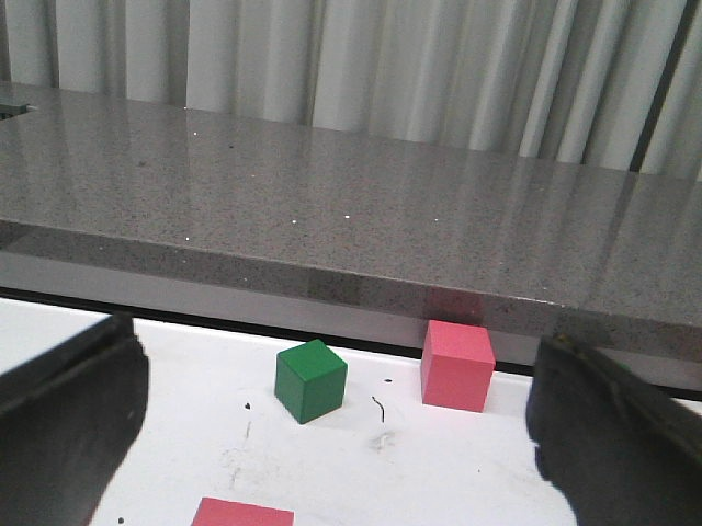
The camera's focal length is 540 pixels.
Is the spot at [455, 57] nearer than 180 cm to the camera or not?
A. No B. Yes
B

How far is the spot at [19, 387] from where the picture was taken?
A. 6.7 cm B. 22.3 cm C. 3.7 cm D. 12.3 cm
A

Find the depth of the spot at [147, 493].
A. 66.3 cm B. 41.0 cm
B

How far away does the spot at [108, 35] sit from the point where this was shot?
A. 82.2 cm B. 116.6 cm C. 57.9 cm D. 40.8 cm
B

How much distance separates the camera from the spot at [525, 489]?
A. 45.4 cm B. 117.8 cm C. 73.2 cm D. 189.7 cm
A

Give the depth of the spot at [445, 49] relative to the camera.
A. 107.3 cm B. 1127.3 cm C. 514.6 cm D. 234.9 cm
A

